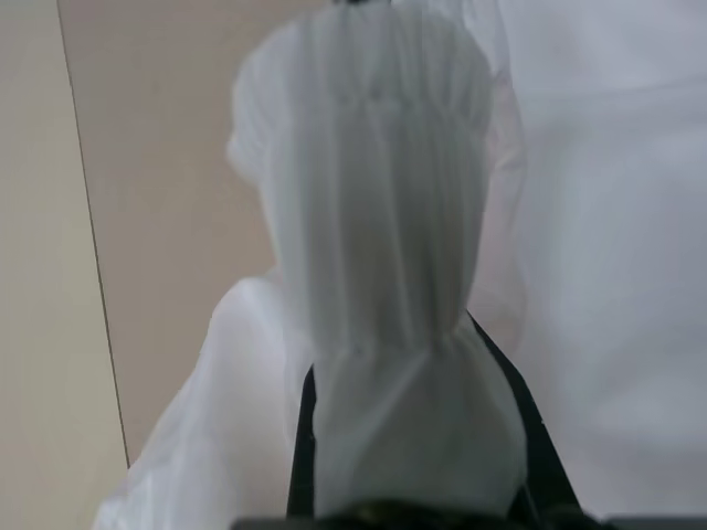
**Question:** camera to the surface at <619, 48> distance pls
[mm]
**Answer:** Depth: 169 millimetres.

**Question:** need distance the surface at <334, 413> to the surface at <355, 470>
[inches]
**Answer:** Around 0.4 inches, point to point.

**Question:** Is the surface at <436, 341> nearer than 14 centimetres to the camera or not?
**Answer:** yes

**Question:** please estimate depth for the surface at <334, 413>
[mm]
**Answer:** Estimated at 68 millimetres.

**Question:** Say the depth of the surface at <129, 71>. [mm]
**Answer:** Around 292 millimetres.

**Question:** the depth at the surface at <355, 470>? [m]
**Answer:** Looks like 0.061 metres.

